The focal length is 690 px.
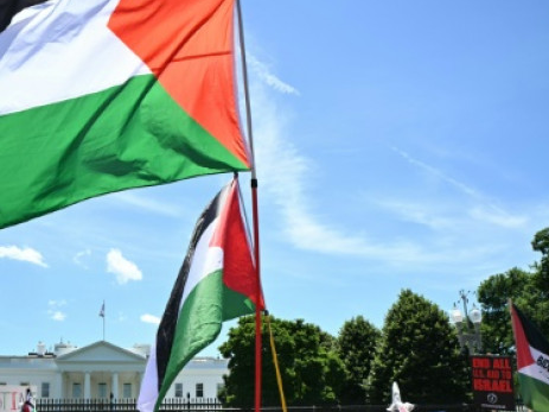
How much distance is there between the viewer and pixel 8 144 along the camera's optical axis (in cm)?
518

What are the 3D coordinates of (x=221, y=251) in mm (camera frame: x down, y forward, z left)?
(455, 7011, 547)

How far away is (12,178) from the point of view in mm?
5142

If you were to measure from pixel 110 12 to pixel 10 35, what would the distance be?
0.83 m

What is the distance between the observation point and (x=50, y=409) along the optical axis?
814 inches

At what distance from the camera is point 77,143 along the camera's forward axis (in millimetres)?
5216

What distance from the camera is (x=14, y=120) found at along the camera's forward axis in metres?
5.23

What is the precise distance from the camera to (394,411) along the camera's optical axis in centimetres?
873

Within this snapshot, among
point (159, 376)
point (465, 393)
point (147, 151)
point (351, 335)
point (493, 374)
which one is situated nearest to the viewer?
point (147, 151)

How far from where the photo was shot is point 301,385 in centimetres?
4913

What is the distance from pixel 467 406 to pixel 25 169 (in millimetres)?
19103

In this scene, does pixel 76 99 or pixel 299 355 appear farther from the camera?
pixel 299 355

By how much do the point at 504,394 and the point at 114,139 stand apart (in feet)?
32.7

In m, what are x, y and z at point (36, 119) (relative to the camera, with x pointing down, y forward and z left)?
(-0.69, 5.25, 1.87)

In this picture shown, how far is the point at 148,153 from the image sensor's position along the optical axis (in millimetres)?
5244

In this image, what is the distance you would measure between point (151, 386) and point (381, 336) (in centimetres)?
4503

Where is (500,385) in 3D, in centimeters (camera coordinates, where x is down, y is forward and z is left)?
(317, 1299, -394)

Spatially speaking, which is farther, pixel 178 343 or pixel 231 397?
pixel 231 397

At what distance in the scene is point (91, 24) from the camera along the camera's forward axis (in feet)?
17.9

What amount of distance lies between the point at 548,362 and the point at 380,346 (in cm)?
3566

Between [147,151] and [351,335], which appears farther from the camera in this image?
[351,335]

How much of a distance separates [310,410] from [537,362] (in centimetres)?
900

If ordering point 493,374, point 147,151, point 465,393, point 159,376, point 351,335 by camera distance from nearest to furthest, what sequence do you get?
1. point 147,151
2. point 159,376
3. point 493,374
4. point 465,393
5. point 351,335
